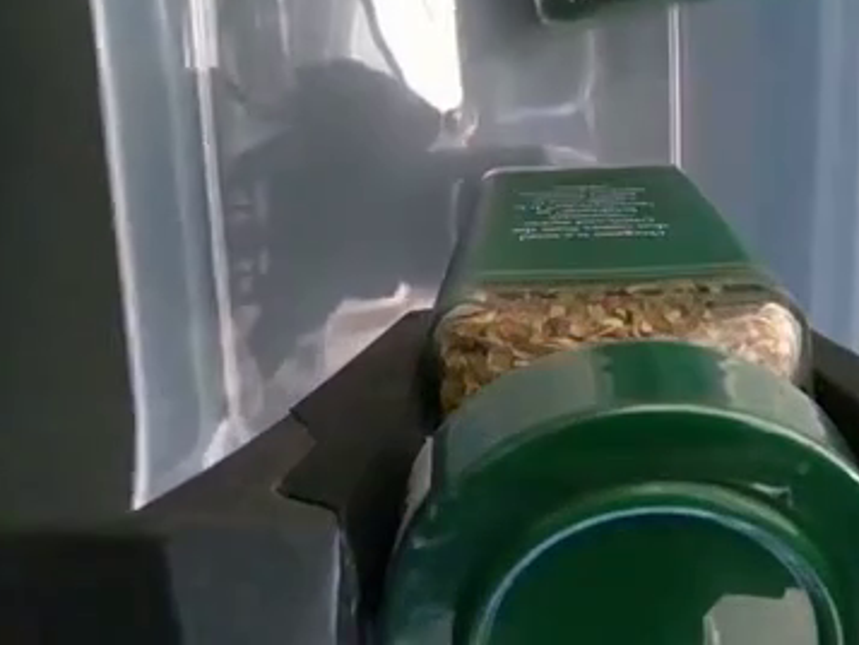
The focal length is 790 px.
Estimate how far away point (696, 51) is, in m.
0.213
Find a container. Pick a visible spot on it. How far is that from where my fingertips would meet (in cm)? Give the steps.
Where the fingertips would meet: pixel (605, 356), depth ≈ 10.9 cm
Container: pixel (602, 258), depth ≈ 9.2 cm
Ahead = object depth - fingertip depth = 9.2 - 10.9 = -1.7 cm
Right of the fingertips ≈ -0.2 cm
Down from the fingertips ≈ -1.4 cm
Distance = √(ahead² + right² + down²) = √((-1.7)² + (-0.2)² + (-1.4)²) = 2.2 cm
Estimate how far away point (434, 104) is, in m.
0.197
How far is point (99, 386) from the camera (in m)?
0.186
